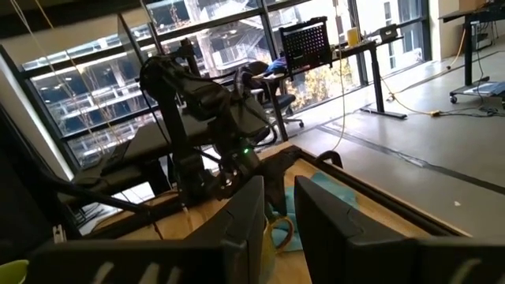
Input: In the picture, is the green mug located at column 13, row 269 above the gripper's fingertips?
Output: no
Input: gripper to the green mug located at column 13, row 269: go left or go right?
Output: left
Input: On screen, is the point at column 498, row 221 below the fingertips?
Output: yes
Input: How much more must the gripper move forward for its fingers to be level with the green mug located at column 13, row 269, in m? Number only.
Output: 0.109
